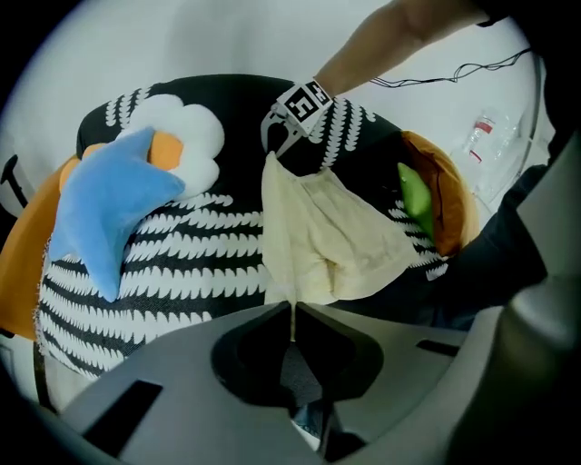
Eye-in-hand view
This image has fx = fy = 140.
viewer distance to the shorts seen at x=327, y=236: 279 millimetres.
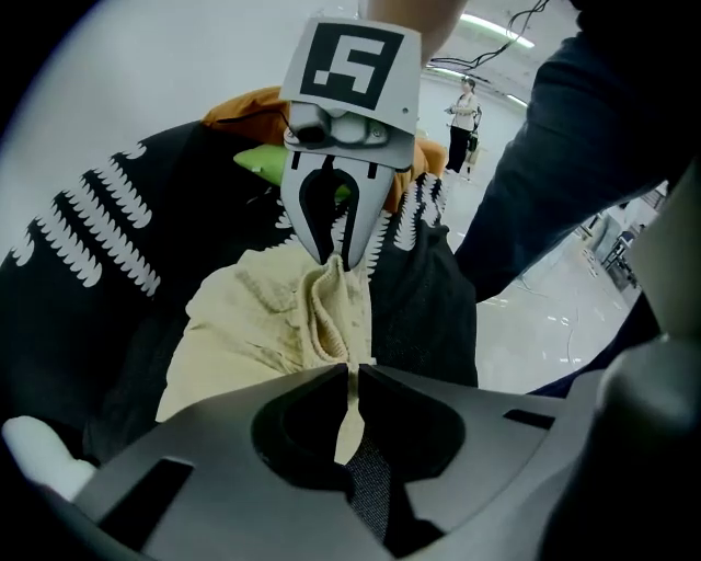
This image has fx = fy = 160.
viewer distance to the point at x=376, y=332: 184 millimetres.
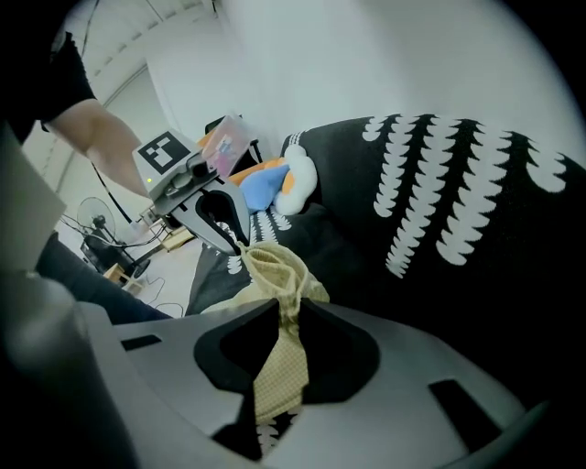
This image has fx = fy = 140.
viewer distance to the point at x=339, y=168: 335 millimetres.
